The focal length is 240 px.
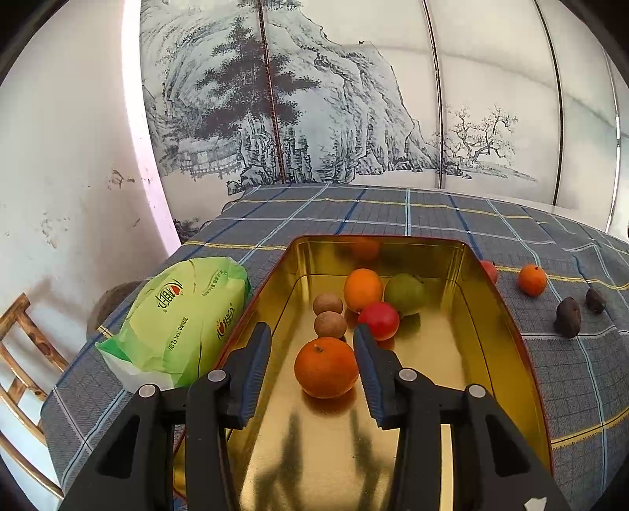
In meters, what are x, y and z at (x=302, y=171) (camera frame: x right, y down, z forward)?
(-0.031, -0.293, 0.698)

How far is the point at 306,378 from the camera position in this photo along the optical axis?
13.1 centimetres

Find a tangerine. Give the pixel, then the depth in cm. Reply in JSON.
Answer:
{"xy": [326, 368], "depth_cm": 13.0}

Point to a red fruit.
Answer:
(490,270)

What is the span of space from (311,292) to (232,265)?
83mm

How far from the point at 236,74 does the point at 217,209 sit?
1.561ft

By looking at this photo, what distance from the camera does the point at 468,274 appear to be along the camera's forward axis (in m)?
0.192

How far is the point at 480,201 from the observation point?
452 millimetres

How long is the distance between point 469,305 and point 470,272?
2.9 cm

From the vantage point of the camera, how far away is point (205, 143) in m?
0.666

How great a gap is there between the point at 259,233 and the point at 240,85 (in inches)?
20.91

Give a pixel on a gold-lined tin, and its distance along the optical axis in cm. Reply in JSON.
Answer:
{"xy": [464, 267], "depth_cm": 20.2}

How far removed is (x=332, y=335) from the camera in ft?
0.581

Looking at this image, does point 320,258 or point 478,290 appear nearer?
point 478,290

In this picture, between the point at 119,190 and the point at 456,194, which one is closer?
the point at 456,194

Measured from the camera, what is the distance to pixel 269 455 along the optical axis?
11.3 centimetres

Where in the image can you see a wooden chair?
(41, 338)

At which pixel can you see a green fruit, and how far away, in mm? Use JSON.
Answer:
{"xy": [405, 293], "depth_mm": 186}

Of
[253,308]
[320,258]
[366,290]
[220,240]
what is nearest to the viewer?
[253,308]

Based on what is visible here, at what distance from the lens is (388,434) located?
11.8cm

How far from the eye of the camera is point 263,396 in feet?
0.493

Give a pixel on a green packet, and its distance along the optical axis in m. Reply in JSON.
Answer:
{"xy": [177, 318], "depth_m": 0.149}

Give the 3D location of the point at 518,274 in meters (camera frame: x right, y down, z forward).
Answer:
(0.257, 0.009, 0.222)
